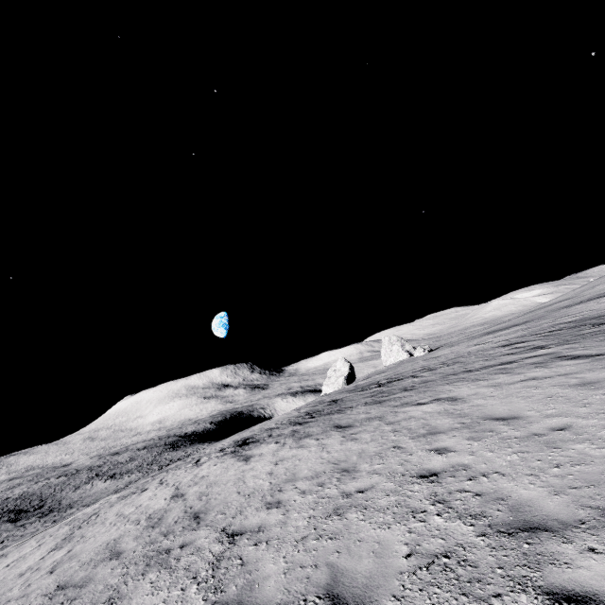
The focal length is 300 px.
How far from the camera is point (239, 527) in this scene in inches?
258

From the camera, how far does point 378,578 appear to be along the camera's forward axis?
3.92 metres

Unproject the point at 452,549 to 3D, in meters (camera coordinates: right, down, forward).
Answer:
(1.97, 3.25, 3.98)

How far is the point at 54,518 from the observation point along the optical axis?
49531 millimetres

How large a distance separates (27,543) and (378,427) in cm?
1707

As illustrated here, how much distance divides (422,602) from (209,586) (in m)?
3.46

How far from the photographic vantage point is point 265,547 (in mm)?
5473

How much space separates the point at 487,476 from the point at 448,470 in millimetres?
785

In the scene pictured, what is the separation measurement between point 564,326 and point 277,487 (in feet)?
60.4

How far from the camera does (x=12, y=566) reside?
1013cm

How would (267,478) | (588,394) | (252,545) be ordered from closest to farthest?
(252,545), (588,394), (267,478)

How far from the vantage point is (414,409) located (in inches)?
422

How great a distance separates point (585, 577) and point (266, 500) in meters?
6.22

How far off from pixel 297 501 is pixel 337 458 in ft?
6.65

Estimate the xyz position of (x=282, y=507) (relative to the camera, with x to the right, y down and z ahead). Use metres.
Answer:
(-0.46, 4.64, 6.86)

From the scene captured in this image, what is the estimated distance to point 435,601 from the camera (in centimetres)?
333

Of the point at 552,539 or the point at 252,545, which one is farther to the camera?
the point at 252,545

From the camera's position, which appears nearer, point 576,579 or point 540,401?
point 576,579

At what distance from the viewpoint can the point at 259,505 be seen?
290 inches

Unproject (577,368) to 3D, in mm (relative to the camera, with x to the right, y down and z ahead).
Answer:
(8291, 1984, 9133)

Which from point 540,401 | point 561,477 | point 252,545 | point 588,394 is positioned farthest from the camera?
point 540,401

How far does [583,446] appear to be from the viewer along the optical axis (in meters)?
5.20

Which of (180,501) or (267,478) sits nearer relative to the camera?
(267,478)
